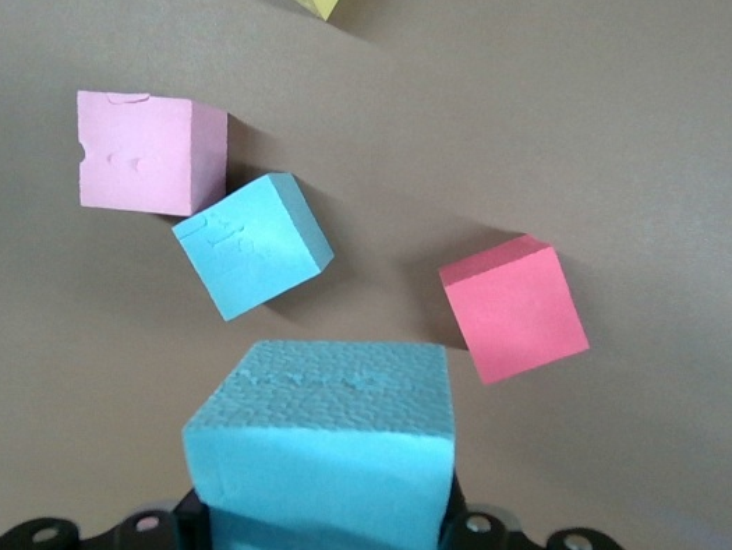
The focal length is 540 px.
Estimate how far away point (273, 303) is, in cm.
35.5
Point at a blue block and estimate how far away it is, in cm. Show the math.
Position in the image: (258, 243)
Endpoints: (229, 195), (280, 294)
Span in the image = sqrt((280 - 229)**2 + (294 - 195)**2) = 111 px
True span ~ 5.9 cm
Depth = focal length * true span / span in the image = 540 * 5.9 / 111 = 28.7 cm
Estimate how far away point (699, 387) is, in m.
0.342
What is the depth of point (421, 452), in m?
0.113
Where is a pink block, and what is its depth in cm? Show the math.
Position in the image: (156, 150)
Endpoints: (85, 151), (226, 157)
Span in the image = sqrt((226 - 85)**2 + (157 - 151)**2) = 141 px
True span ~ 7.7 cm
Depth = focal length * true span / span in the image = 540 * 7.7 / 141 = 29.5 cm
